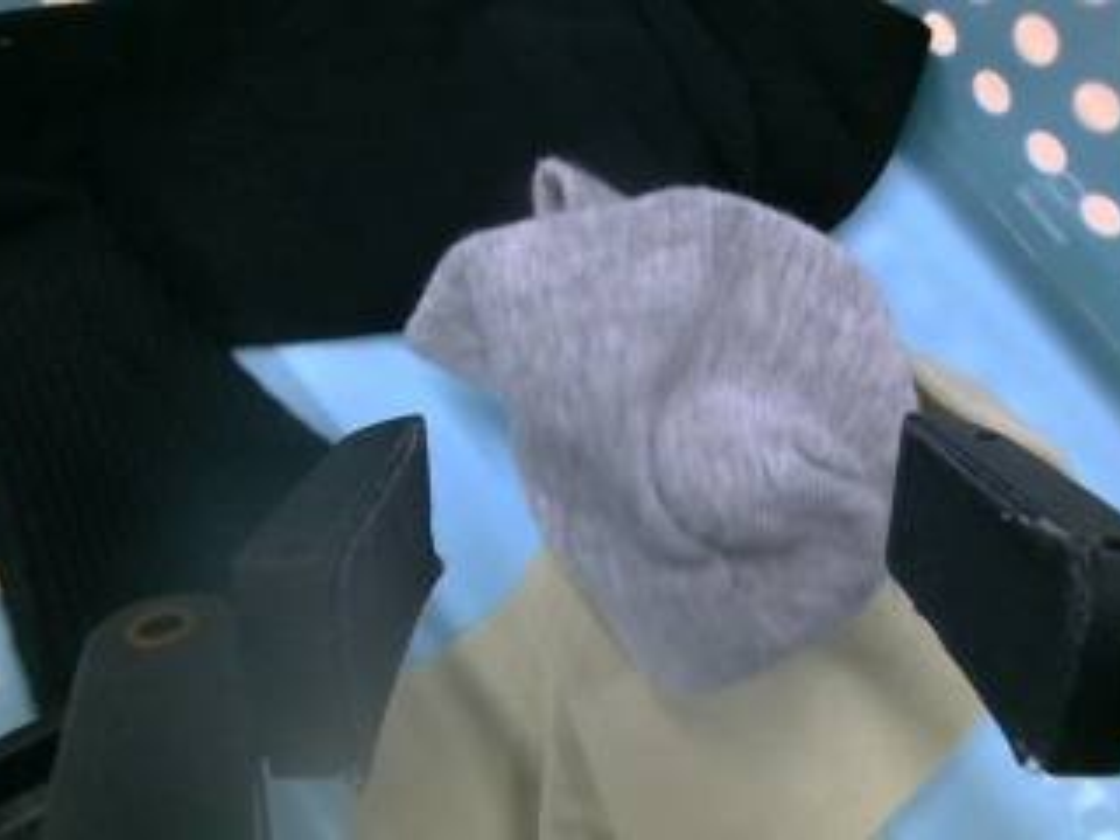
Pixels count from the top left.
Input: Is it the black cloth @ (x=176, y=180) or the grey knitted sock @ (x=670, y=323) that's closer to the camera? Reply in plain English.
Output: Of the black cloth @ (x=176, y=180) and the grey knitted sock @ (x=670, y=323), the shallower in depth is the grey knitted sock.
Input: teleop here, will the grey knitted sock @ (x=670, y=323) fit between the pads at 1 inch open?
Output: No
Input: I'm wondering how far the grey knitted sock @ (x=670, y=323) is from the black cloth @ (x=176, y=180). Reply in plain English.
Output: The direct distance between the black cloth @ (x=176, y=180) and the grey knitted sock @ (x=670, y=323) works out to 12.2 centimeters.
